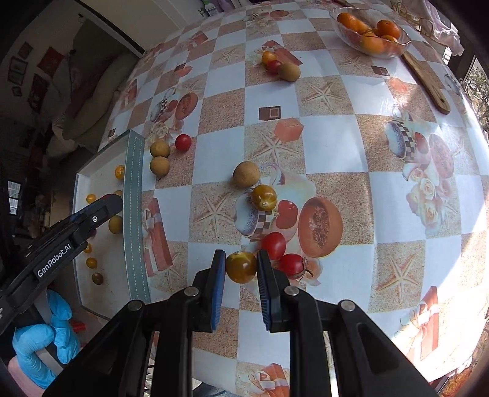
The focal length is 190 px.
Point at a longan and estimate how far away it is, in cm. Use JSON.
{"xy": [246, 174], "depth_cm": 16.6}
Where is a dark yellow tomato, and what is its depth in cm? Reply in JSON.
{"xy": [240, 266], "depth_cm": 11.4}
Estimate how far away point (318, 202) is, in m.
0.159
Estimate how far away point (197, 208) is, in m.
0.205
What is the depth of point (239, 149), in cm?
19.7
